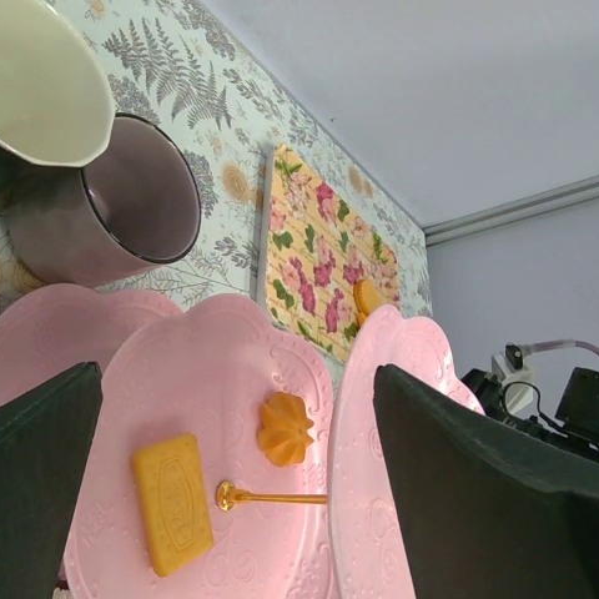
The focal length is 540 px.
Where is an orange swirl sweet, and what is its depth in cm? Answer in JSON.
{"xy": [286, 427], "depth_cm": 30.3}
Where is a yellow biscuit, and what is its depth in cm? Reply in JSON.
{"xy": [171, 502], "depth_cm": 23.7}
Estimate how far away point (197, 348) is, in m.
0.27
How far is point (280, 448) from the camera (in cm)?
30.0
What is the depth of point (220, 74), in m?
0.55
